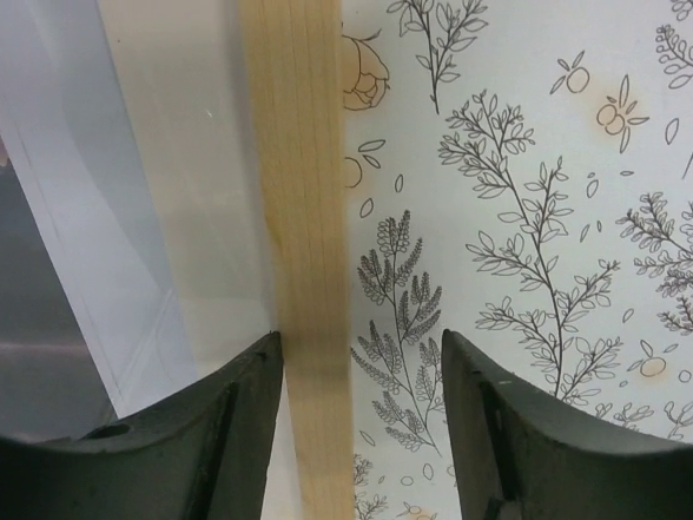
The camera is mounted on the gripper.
Q: Where does the wooden strip at [291, 35] sit laterally compared with the fingertips?
A: 1.6 cm left
Q: Determine the axial distance between the fingertips and the wooden strip at [291, 35].
A: Approx. 3.5 cm
